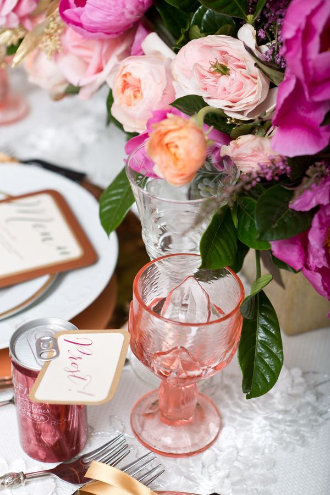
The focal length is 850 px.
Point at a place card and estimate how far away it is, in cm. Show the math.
Pixel: (81, 368)
Opposite edges: (31, 399), (128, 338)
Span in pixels = sqrt((128 - 31)^2 + (399 - 338)^2) = 115 px
True span: about 7.7 cm
Distance = focal length * true span / span in pixels = 850 * 7.7 / 115 = 56.9 cm
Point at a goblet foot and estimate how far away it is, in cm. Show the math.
Pixel: (175, 430)
Opposite edges: (131, 423), (219, 430)
Span in pixels = sqrt((219 - 131)^2 + (430 - 423)^2) = 88 px
True span: about 7.0 cm
Distance = focal length * true span / span in pixels = 850 * 7.0 / 88 = 67.6 cm
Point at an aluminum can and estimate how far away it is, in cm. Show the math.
Pixel: (43, 418)
Opposite edges: (27, 323), (56, 462)
Span in pixels = sqrt((56 - 27)^2 + (462 - 323)^2) = 142 px
True span: about 10.1 cm
Distance = focal length * true span / span in pixels = 850 * 10.1 / 142 = 60.5 cm
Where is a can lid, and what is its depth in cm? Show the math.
Pixel: (31, 339)
Opposite edges: (13, 359), (58, 318)
Span in pixels = sqrt((58 - 13)^2 + (359 - 318)^2) = 61 px
True span: about 4.3 cm
Distance = focal length * true span / span in pixels = 850 * 4.3 / 61 = 59.9 cm
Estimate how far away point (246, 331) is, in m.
0.63
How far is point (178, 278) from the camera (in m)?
0.65
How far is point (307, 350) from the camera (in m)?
0.74
